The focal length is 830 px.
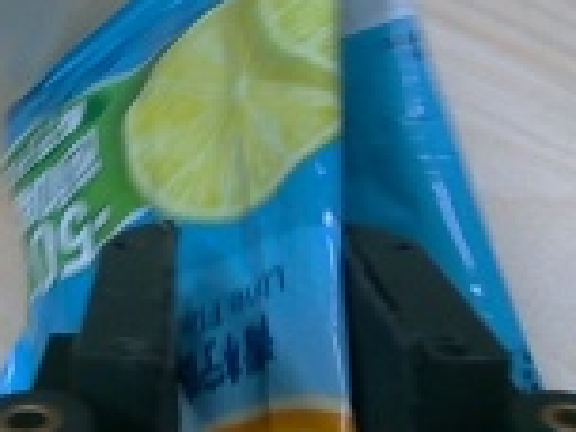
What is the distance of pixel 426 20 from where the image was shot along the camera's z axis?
0.222m

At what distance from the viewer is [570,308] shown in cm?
18.9

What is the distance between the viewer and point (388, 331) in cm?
8.0

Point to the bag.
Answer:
(274, 252)

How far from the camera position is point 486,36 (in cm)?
21.9

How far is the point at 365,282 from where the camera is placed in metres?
0.089

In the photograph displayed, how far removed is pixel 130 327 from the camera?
3.09 inches

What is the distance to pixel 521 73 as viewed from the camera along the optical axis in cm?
21.4

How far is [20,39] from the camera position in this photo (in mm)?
167

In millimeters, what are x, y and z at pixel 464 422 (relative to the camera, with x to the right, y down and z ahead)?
(15, 18, 75)

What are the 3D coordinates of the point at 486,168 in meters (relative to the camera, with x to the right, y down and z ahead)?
(0.046, -0.011, 0.204)
